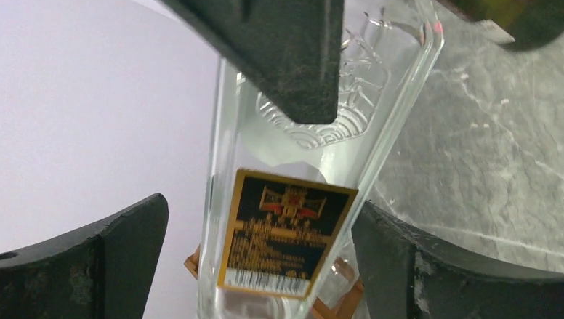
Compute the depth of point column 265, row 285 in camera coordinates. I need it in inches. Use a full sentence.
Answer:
Measured from the camera, point column 265, row 285 is 5.5 in away.
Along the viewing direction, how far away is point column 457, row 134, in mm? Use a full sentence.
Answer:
Looking through the camera, point column 457, row 134 is about 406 mm away.
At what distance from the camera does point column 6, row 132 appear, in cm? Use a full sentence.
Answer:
Point column 6, row 132 appears at a camera distance of 48.8 cm.
